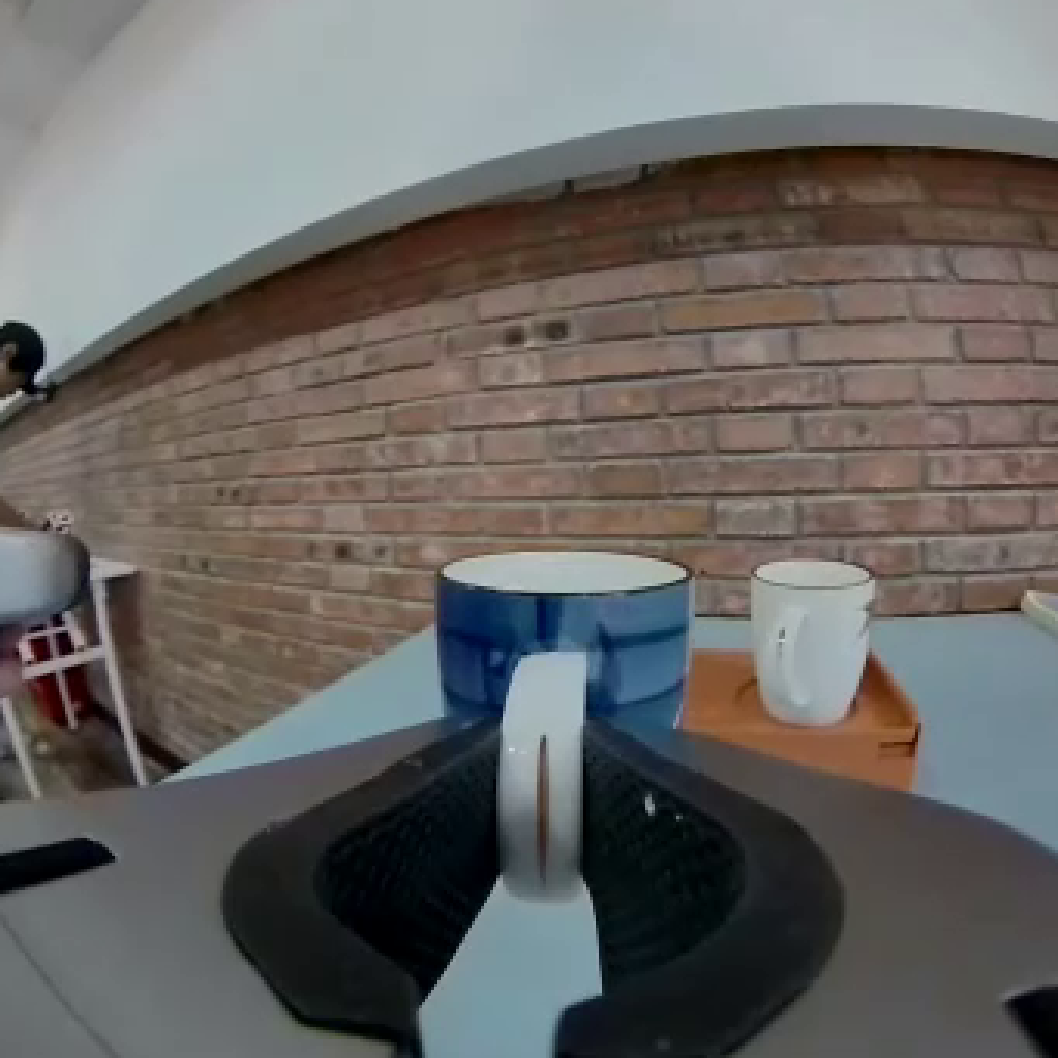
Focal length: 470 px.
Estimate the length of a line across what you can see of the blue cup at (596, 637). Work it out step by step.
True size ≈ 6.7 cm
Endpoints: (440, 632), (688, 640)
Apparent size = sqrt((688 - 440)^2 + (640 - 632)^2) = 248 px
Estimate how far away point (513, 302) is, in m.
0.71
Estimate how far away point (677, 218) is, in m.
0.62
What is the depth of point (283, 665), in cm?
96.7
